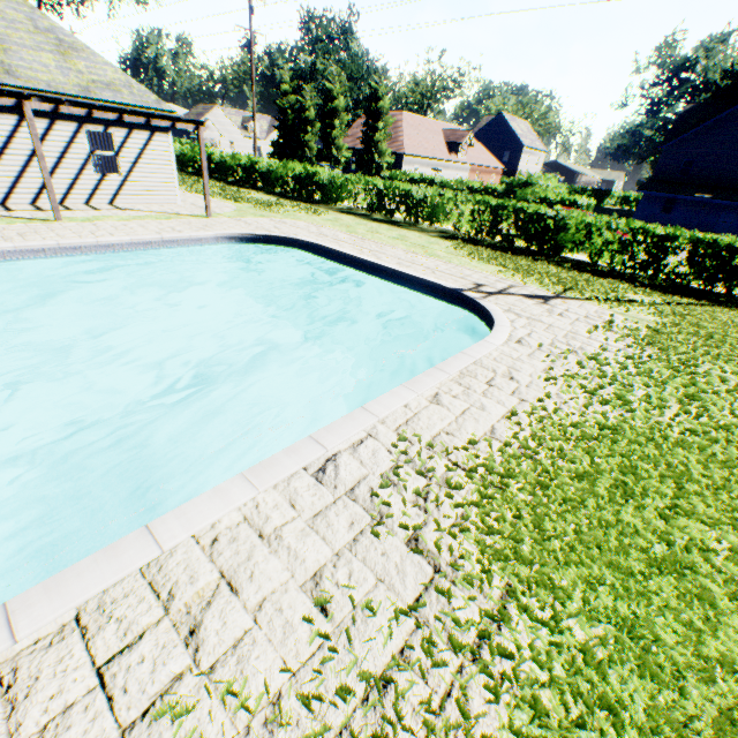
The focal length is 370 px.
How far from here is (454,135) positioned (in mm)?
47281

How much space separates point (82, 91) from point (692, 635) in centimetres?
1958

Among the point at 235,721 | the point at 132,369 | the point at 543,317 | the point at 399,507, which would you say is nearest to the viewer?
the point at 235,721

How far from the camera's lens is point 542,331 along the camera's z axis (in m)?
7.71

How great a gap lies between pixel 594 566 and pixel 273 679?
255cm

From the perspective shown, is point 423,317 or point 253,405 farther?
point 423,317

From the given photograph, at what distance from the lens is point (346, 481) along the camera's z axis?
11.8 ft

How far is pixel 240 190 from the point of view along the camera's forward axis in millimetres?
22641

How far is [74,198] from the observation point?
45.3 ft

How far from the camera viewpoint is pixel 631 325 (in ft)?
28.0

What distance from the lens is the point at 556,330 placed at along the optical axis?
7.86 metres

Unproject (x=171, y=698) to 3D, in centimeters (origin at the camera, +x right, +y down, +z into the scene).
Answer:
(-111, 185, 208)

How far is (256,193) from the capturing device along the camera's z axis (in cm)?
2341

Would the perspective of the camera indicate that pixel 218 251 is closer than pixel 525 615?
No

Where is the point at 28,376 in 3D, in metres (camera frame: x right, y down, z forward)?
(-8.02, 0.18, 8.68)

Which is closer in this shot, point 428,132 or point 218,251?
point 218,251

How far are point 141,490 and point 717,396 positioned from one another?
9755 mm

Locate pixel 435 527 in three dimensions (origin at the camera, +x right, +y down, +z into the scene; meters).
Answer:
(0.58, 1.40, 3.25)

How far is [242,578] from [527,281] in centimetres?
1112

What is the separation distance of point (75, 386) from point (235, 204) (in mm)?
12906

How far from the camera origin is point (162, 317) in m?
12.0

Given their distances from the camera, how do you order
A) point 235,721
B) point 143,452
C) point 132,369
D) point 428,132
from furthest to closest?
point 428,132
point 132,369
point 143,452
point 235,721

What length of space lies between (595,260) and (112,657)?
1719 centimetres
